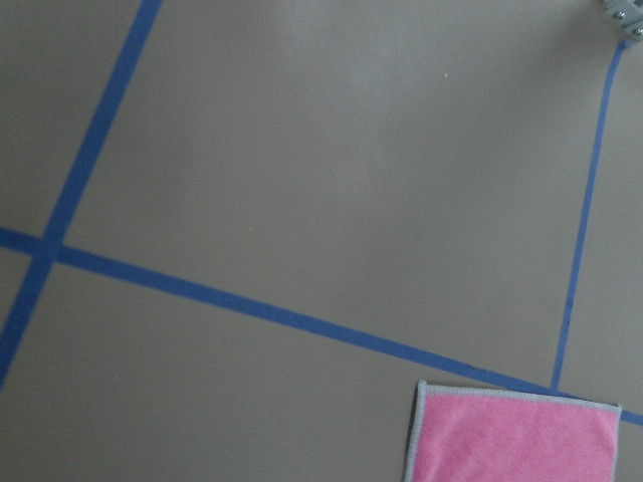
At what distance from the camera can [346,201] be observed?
31.7 cm

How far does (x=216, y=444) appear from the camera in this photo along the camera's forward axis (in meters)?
0.277

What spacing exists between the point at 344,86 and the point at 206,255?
5.76 inches

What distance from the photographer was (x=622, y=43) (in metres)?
0.454

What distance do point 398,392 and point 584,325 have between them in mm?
211

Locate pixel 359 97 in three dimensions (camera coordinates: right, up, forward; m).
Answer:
(0.026, 0.100, 0.321)

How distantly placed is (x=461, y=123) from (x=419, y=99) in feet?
0.140

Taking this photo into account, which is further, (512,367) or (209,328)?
(512,367)

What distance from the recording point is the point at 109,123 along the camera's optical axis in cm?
25.0

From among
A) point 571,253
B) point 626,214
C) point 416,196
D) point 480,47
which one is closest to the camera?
point 416,196

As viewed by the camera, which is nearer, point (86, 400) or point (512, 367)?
point (86, 400)

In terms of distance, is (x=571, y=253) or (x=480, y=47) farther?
(x=571, y=253)

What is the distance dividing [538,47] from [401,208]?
20.3 centimetres

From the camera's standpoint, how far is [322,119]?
308 mm

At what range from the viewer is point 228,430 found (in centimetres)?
28.1

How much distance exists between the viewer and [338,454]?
31.4cm

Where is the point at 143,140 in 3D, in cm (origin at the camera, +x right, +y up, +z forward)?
(-9.8, 5.7, 25.7)

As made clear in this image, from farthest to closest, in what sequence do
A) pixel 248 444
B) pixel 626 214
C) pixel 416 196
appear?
pixel 626 214 > pixel 416 196 > pixel 248 444

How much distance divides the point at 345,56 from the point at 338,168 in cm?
7.6

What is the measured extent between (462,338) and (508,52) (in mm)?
238

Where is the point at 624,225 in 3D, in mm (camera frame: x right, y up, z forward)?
(297, 17, 456)

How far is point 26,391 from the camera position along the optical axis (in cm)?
23.4

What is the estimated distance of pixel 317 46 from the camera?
0.307 m
